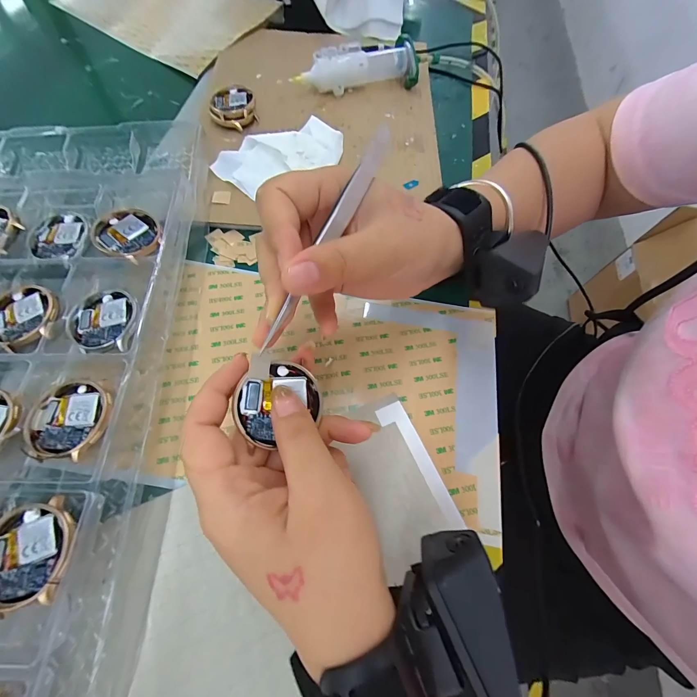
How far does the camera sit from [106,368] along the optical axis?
205mm

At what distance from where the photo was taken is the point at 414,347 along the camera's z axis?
25.5cm

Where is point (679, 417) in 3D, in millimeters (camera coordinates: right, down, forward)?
(184, 38, 183)

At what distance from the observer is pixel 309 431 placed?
0.488 feet

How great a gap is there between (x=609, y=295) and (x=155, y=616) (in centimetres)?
128.2

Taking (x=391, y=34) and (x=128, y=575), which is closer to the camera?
(x=128, y=575)

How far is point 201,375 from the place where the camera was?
0.235 m

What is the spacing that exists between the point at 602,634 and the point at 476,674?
0.344 m

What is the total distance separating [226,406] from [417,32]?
2.165ft

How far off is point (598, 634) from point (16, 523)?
510mm

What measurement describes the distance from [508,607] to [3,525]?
18.01 inches

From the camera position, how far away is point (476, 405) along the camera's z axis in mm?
235

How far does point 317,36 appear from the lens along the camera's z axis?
0.420 m

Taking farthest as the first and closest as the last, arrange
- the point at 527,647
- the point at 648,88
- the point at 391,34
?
1. the point at 391,34
2. the point at 527,647
3. the point at 648,88

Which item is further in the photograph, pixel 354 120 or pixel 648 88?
pixel 354 120

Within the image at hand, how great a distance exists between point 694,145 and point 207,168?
36.0 centimetres

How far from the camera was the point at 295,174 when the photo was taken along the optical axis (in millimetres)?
155

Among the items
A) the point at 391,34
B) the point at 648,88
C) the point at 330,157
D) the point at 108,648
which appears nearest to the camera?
the point at 108,648

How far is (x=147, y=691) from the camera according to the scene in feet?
0.534

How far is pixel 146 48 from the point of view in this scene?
42.6 cm

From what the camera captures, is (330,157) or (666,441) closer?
(666,441)

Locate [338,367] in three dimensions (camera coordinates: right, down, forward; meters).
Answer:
(-0.007, 0.014, 0.243)

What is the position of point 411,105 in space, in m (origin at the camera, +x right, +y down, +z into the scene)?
(0.072, -0.278, 0.375)
